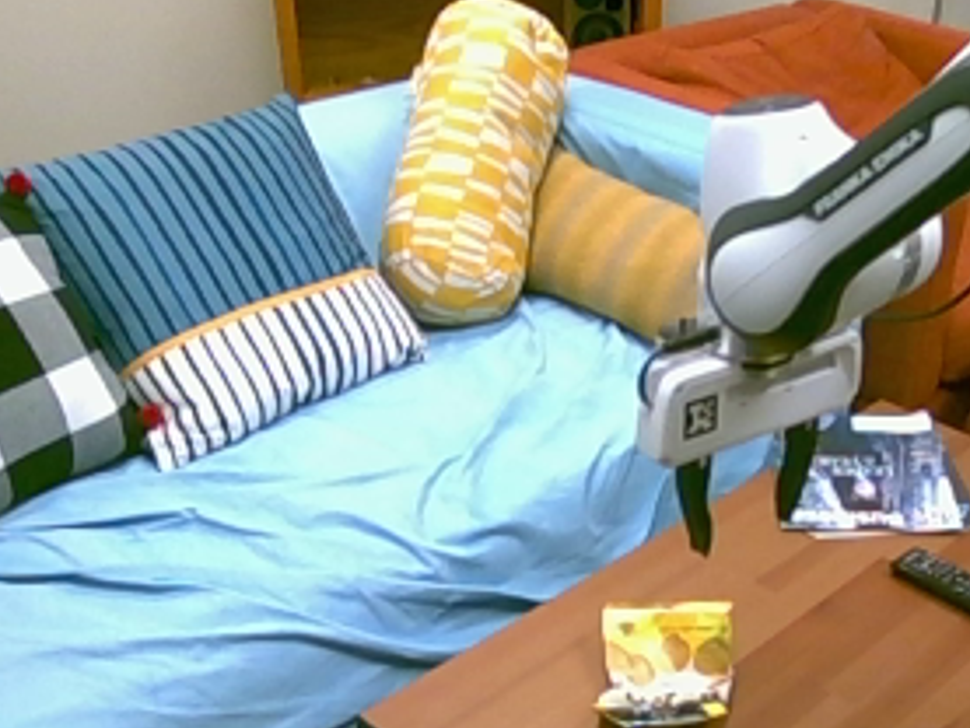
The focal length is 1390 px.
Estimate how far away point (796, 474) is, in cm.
113.7
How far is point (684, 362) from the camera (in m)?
1.011
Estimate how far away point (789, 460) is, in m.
1.139
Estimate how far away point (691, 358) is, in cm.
101.5
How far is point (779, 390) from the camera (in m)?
1.069
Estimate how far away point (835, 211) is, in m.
0.819
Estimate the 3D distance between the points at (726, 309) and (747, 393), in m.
0.167
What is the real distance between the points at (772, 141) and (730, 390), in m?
0.189
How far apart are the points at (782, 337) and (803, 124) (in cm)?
16.0
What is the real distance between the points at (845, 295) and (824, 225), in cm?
5.7
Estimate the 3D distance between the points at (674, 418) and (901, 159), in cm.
28.8
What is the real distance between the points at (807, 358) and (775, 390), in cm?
3.7
